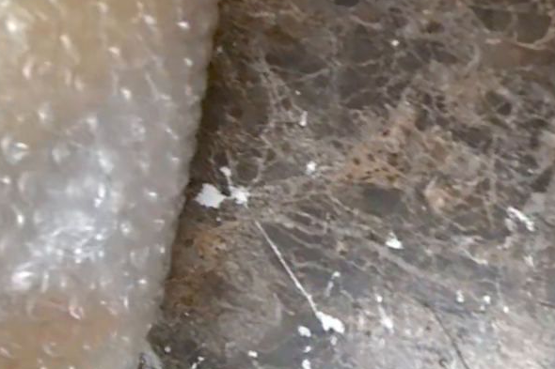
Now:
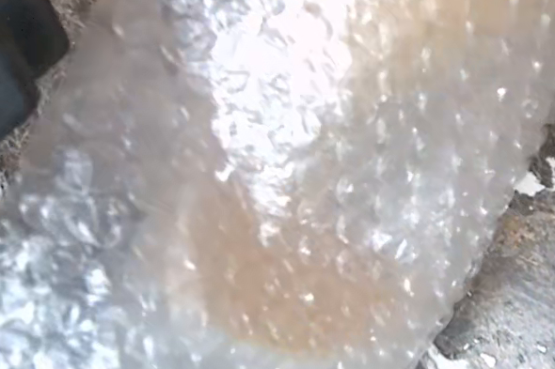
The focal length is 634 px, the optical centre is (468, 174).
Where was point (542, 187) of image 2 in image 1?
[223, 197]
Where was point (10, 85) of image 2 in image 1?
moved
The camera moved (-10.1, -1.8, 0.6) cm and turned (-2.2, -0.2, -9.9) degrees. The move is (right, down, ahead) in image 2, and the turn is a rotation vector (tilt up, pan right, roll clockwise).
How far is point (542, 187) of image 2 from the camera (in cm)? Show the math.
Same point in image 1: (223, 197)
Lens distortion: small
Without the rotation = (223, 197) rotated by (2.2, 0.2, 9.9) degrees = (227, 131)
Shift in x = 227 - 542 = -315 px
Pixels from centre = 227 - 468 = -241 px
Depth = (focal length * move right - pixels from centre * move ahead) / shift = (634 * (-10.1) - (-241) * 0.6) / (-315) = (-6403.4 - (-144.6)) / (-315) = -6258.8 / (-315) = 19.9 cm
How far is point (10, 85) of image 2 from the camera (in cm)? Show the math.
Same point in image 1: it moved, so can't triangulate
Estimated depth ≈ 10.6 cm
